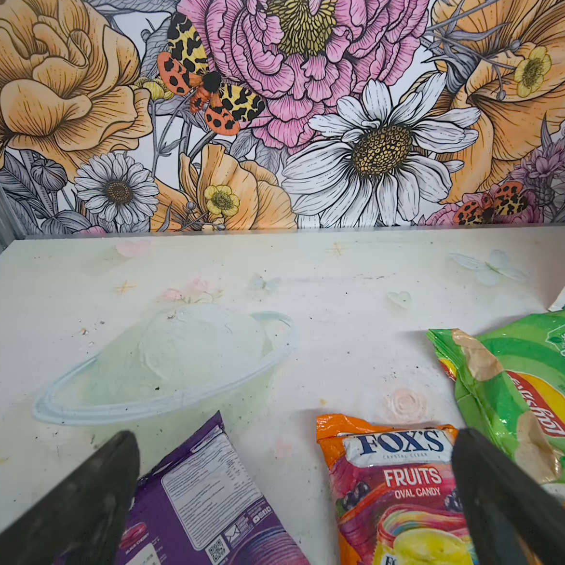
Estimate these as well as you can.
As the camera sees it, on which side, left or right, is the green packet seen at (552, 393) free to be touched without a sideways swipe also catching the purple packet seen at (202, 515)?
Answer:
right
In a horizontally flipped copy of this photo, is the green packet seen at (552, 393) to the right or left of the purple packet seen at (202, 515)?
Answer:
left
